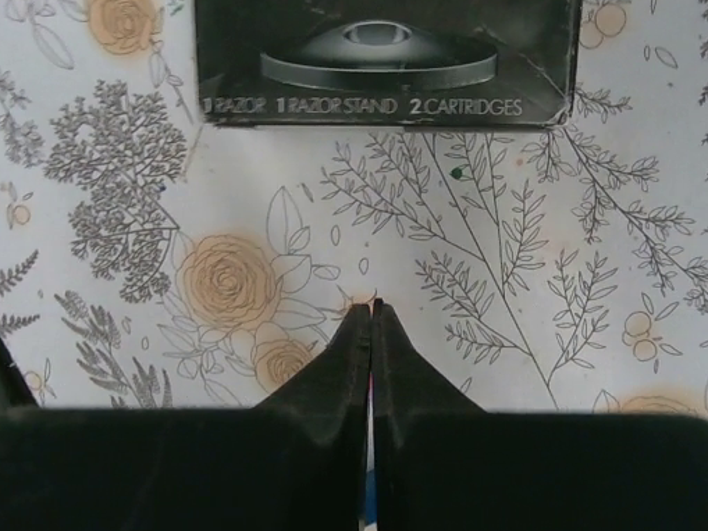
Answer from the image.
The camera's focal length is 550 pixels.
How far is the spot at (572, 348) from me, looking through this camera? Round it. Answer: The spot at (572, 348) has a depth from the camera of 20 centimeters.
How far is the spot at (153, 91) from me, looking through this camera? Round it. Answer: The spot at (153, 91) has a depth from the camera of 20 centimeters.
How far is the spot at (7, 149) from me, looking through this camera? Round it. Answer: The spot at (7, 149) has a depth from the camera of 22 centimeters.
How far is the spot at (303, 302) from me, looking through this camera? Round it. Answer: The spot at (303, 302) has a depth from the camera of 21 centimeters.
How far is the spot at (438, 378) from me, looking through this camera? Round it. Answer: The spot at (438, 378) has a depth from the camera of 9 centimeters.
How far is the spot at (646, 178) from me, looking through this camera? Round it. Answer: The spot at (646, 178) has a depth from the camera of 18 centimeters.
